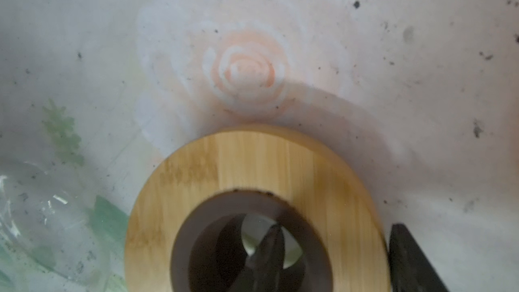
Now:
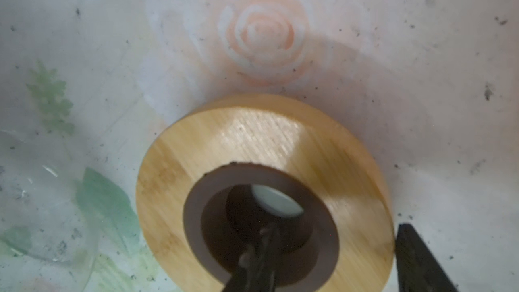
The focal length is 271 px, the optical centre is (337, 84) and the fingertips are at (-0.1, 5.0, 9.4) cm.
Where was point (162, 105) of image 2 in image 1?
[158, 140]
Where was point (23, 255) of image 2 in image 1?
[49, 272]
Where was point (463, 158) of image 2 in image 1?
[456, 196]
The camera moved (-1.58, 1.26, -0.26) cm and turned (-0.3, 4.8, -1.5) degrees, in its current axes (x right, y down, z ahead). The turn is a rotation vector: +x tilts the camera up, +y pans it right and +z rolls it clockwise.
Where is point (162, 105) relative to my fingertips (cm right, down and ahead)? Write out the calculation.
Same point in image 1: (158, 140)
Lens distortion: small
Corrected for the turn = (158, 140) rotated by (0.3, -4.8, 1.5) degrees = (122, 137)
Parallax in x = 122 - 162 = -40 px
Pixels from centre = 122 - 337 = -215 px
Depth = (focal length * move right - pixels from centre * move ahead) / parallax = (271 * (-1.58) - (-215) * (-0.26)) / (-40) = (-428.18 - 55.9) / (-40) = -484.08 / (-40) = 12.1 cm
Right of the camera = (x - centre x) * depth / focal length = (162 - 337) * 12.1 / 271 = -7.8 cm
Down from the camera = (y - centre y) * depth / focal length = (105 - 84) * 12.1 / 271 = 0.9 cm
Offset = (right, down, depth) - fingertips = (-7.8, 0.9, 12.1) - (-0.1, 5.0, 9.4) = (-7.7, -4.1, 2.7) cm
Between the fingers? no
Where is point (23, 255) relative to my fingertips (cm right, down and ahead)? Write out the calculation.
Same point in image 1: (49, 272)
Lens distortion: small
Corrected for the turn = (49, 272) rotated by (0.3, -4.8, 1.5) degrees = (-8, 280)
Parallax in x = -8 - 23 = -31 px
Pixels from centre = -8 - 337 = -345 px
Depth = (focal length * move right - pixels from centre * move ahead) / parallax = (271 * (-1.58) - (-345) * (-0.26)) / (-31) = (-428.18 - 89.7) / (-31) = -517.88 / (-31) = 16.7 cm
Right of the camera: about -19.5 cm
Down from the camera: about 9.9 cm
Offset = (right, down, depth) - fingertips = (-19.5, 9.9, 16.7) - (-0.1, 5.0, 9.4) = (-19.4, 4.9, 7.3) cm
Between the fingers? no
